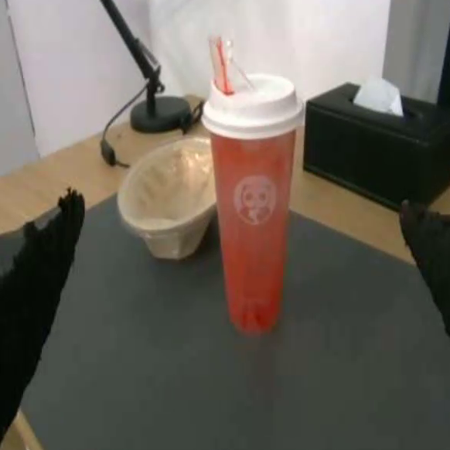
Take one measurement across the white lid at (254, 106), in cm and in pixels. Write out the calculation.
Actual size ≈ 8.4 cm
Edge pixels: (204, 106), (303, 106)
Size in the image = 303 − 204 = 99 px
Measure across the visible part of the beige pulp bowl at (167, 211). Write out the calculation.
Actual size ≈ 15.2 cm
Edge pixels: (162, 145), (171, 258)
Size in the image = √((171 − 162)² + (258 − 145)²) = 113 px
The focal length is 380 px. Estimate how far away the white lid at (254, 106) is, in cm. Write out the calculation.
Distance = focal length × actual size / size in the image = 380 × 8.4 / 99 = 32.2 cm
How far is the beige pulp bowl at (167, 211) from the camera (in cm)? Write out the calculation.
Distance = focal length × actual size / size in the image = 380 × 15.2 / 113 = 51.1 cm
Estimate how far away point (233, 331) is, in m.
0.399
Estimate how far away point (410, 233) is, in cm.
11.7
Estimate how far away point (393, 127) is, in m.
0.527
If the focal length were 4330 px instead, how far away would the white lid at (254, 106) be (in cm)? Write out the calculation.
Distance = focal length × actual size / size in the image = 4330 × 8.4 / 99 = 367.4 cm
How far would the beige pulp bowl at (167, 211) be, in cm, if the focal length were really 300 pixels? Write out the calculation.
Distance = focal length × actual size / size in the image = 300 × 15.2 / 113 = 40.4 cm
